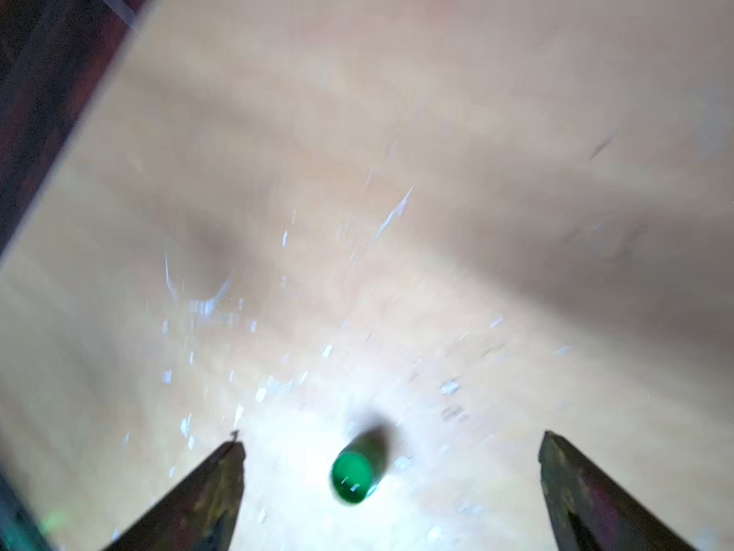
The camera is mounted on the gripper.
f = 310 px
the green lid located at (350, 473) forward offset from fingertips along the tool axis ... 2.7 in
